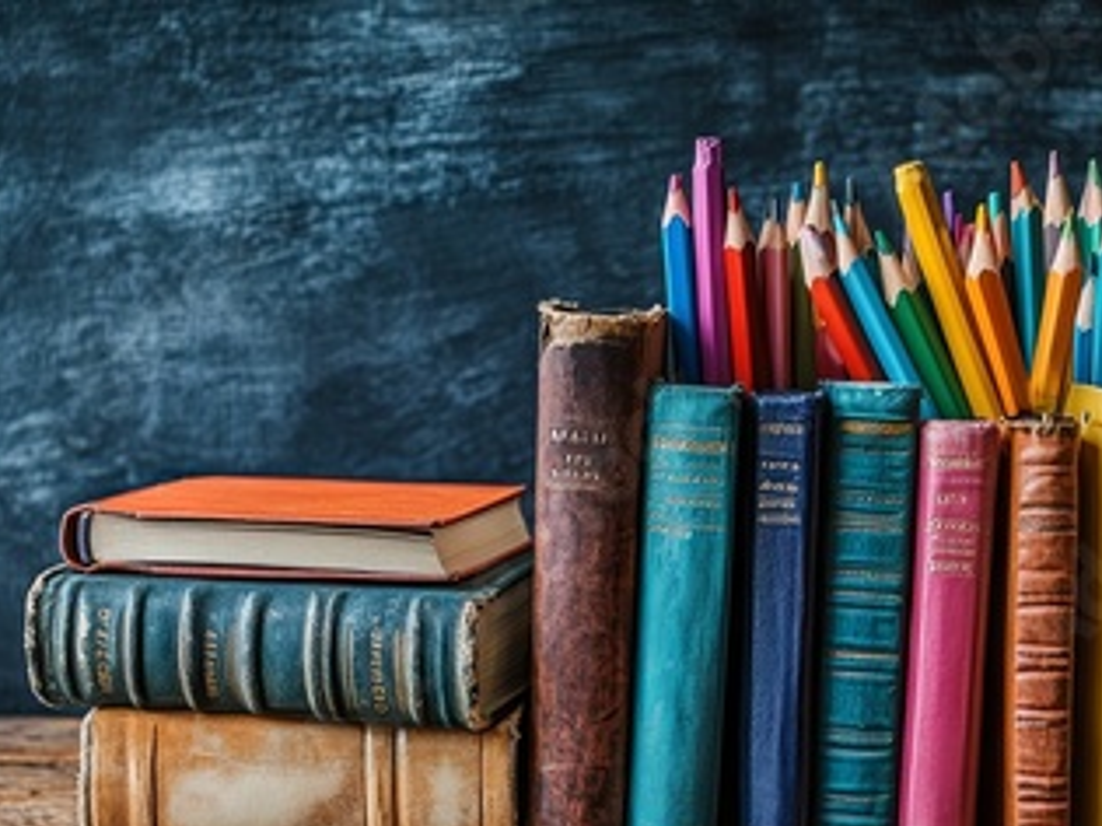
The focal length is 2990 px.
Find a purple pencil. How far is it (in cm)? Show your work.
Location: (711, 257)
Edges: (704, 138), (715, 383)
Apparent span = √((715 - 704)² + (383 - 138)²) = 245 px
True span ≈ 9.5 cm
Distance from the camera = focal length · true span / apparent span = 2990 · 9.5 / 245 = 115.9 cm
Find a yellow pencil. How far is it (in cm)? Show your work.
Location: (946, 285)
Edges: (907, 162), (988, 418)
Apparent span = √((988 - 907)² + (418 - 162)²) = 269 px
True span ≈ 10.4 cm
Distance from the camera = focal length · true span / apparent span = 2990 · 10.4 / 269 = 115.6 cm
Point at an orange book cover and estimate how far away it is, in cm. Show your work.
Location: (299, 526)
Edges: (61, 530), (526, 526)
Apparent span = √((526 - 61)² + (530 - 526)²) = 465 px
True span ≈ 18.0 cm
Distance from the camera = focal length · true span / apparent span = 2990 · 18.0 / 465 = 115.7 cm
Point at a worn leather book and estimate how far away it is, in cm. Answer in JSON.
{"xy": [585, 589], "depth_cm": 113.4}
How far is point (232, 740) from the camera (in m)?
1.149
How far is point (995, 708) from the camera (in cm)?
116.0
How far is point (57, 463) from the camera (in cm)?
146.8
